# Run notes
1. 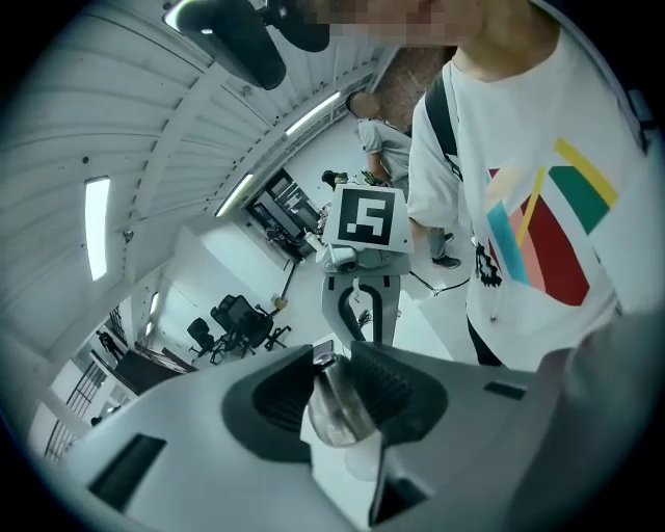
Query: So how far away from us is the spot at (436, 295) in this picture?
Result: 1.34 m.
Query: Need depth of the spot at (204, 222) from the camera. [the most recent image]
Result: 2.94 m.
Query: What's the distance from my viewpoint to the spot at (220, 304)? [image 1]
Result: 2.25 m.
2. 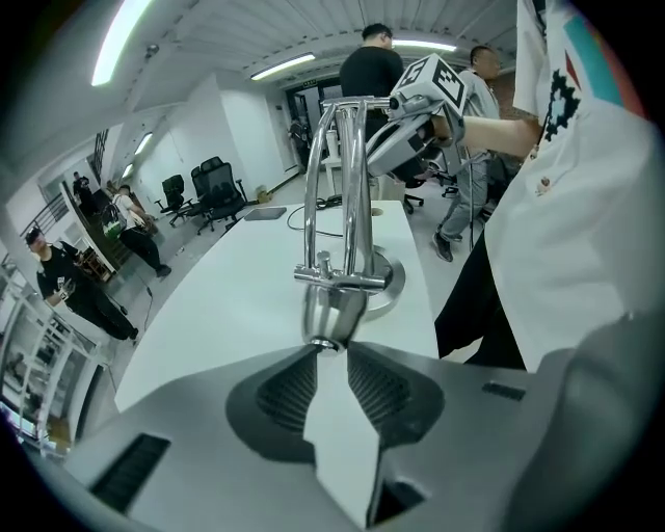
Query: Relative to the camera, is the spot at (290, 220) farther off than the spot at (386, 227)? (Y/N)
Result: Y.
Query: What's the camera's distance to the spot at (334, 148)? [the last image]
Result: 1.40 m.
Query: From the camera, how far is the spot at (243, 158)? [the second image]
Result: 2.55 m.
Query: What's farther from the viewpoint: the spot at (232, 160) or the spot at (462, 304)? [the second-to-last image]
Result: The spot at (232, 160).
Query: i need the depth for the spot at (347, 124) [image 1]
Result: 3.64 m.
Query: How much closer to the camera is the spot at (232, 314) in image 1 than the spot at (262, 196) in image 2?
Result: 0.87 m.
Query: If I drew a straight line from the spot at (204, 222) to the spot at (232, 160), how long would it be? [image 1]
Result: 1.55 m.
